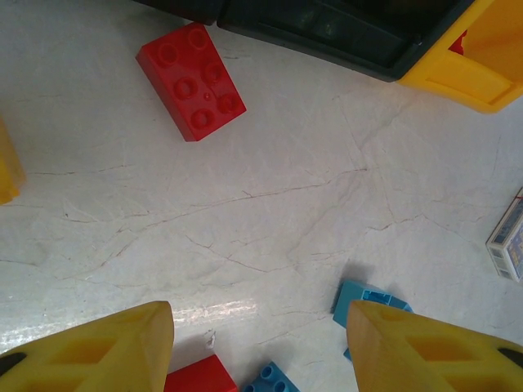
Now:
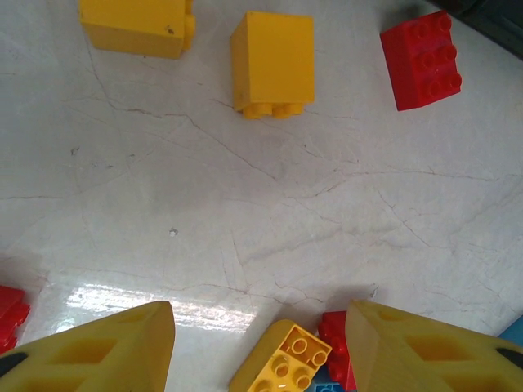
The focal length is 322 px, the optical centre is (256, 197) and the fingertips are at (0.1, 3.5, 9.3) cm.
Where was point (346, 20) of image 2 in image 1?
[79, 47]
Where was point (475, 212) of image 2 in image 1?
[312, 221]
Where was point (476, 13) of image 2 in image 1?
[236, 23]
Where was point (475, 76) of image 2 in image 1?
[276, 79]
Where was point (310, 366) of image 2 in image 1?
out of view
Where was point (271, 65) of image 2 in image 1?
out of view
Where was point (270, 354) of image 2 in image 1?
out of view
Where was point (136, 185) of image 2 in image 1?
out of view
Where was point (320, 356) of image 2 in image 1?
out of view
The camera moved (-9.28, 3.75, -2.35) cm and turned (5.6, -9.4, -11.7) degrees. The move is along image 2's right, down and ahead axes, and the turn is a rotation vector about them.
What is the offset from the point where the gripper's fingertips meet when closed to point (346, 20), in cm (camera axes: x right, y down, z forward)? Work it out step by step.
Same point in image 1: (79, 47)
Lens distortion: small
Corrected for the turn = (79, 47) rotated by (-5.6, 9.4, 11.7) degrees = (175, 68)
Shift in x = 175 − 346 = -171 px
Pixels from centre = 175 − 256 = -81 px
Depth = (focal length × move right − pixels from centre × move ahead) ÷ shift = (322 × (-9.28) − (-81) × (-2.35)) ÷ (-171) = (-2988.16 − 190.35) ÷ (-171) = -3178.51 ÷ (-171) = 18.6 cm
Right of the camera ≈ 5.2 cm
Down from the camera ≈ -10.4 cm
Offset = (right, down, depth) − fingertips = (5.2, -10.4, 18.6) − (0.1, 3.5, 9.3) = (5.1, -13.9, 9.3) cm
Between the fingers? no
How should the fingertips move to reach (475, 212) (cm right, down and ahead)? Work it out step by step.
Same point in image 1: (312, 221)
Lens distortion: small
Corrected for the turn = (312, 221) rotated by (-5.6, 9.4, 11.7) degrees = (360, 272)
Shift in x = 360 − 475 = -115 px
Pixels from centre = 360 − 256 = 104 px
Depth = (focal length × move right − pixels from centre × move ahead) ÷ shift = (322 × (-9.28) − 104 × (-2.35)) ÷ (-115) = (-2988.16 − (-244.4)) ÷ (-115) = -2743.76 ÷ (-115) = 23.9 cm
Right of the camera ≈ 16.4 cm
Down from the camera ≈ 1.2 cm
Offset = (right, down, depth) − fingertips = (16.4, 1.2, 23.9) − (0.1, 3.5, 9.3) = (16.3, -2.3, 14.6) cm
Between the fingers? no
